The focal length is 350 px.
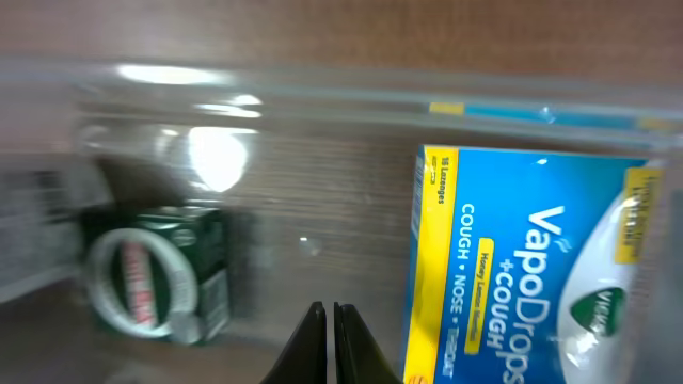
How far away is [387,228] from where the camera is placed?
6.68 inches

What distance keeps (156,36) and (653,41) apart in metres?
0.228

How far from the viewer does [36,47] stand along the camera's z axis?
19.2 centimetres

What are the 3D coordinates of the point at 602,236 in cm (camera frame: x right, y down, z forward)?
(9.3, 1.6, 12.1)

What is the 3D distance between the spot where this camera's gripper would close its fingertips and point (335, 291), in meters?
0.086

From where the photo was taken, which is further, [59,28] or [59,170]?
[59,28]

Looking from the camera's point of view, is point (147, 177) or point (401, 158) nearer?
point (401, 158)

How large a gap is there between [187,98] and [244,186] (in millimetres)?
55

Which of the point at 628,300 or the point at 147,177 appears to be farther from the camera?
the point at 147,177

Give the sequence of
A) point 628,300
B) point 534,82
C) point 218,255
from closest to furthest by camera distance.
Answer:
1. point 628,300
2. point 534,82
3. point 218,255

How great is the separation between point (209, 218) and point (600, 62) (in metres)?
0.187

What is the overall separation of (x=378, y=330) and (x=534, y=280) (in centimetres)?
8.2

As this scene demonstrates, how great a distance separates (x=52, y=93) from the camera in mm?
194

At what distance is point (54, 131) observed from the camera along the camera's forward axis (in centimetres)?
19.7

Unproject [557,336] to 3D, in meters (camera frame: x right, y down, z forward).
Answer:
(0.082, 0.055, 0.129)

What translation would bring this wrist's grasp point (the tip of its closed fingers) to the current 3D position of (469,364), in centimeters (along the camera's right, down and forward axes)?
(5.2, 3.4, 4.2)

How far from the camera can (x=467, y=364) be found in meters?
0.137

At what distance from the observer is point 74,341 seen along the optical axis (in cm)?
21.3

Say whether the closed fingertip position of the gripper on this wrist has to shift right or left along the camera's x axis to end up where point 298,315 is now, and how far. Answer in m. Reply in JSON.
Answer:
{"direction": "left", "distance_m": 0.021}

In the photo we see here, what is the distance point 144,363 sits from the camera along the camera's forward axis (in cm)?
20.6

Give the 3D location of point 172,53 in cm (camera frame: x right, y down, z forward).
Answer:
(-8.6, -7.1, 17.8)

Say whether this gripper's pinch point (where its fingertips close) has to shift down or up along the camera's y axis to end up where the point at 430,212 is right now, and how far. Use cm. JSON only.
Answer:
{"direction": "up", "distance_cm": 2.7}

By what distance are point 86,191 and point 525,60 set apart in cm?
22.1

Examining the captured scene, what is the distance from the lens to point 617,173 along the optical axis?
11.8 centimetres

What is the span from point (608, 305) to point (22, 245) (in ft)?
0.773

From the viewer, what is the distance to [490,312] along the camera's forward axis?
5.13 inches

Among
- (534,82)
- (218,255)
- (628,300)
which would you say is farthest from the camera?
(218,255)
